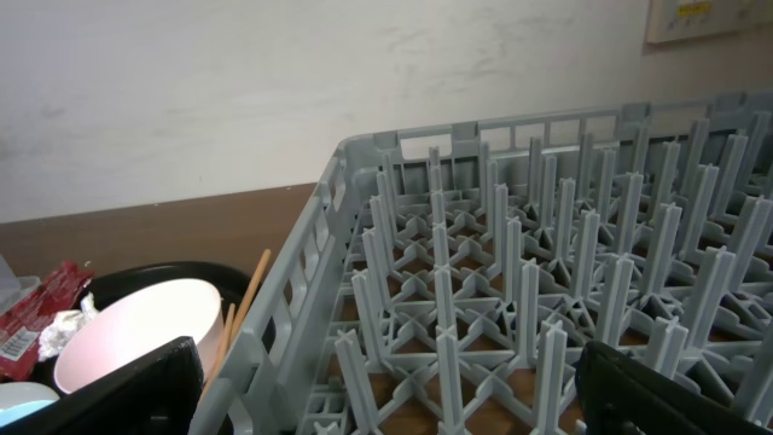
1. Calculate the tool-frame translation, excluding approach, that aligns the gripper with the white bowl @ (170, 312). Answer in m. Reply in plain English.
To center the white bowl @ (170, 312) on the tool axis, the gripper moves 0.194 m to the left and 0.155 m down.
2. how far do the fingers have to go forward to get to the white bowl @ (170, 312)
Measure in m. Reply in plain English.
To be level with the white bowl @ (170, 312), the gripper must still advance 0.212 m.
